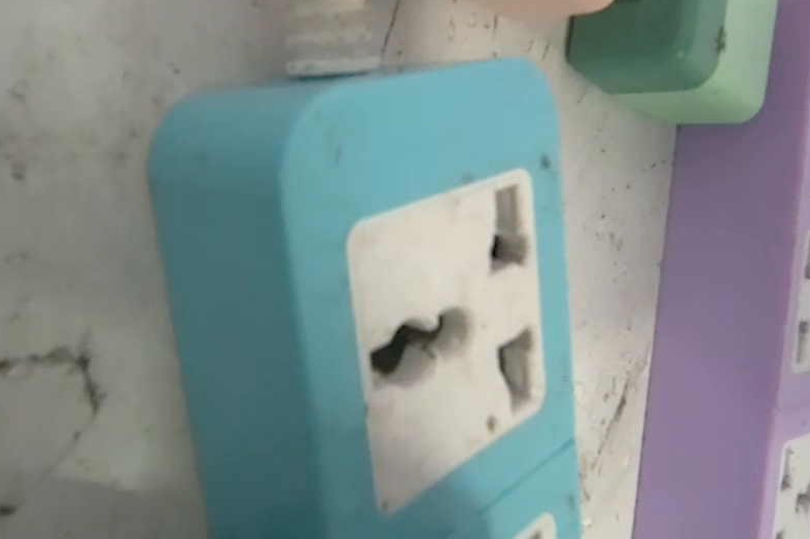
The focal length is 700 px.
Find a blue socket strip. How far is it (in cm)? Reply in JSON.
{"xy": [347, 350], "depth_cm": 7.7}
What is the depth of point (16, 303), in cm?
8.4
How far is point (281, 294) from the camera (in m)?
0.07
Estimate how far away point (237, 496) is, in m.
0.09
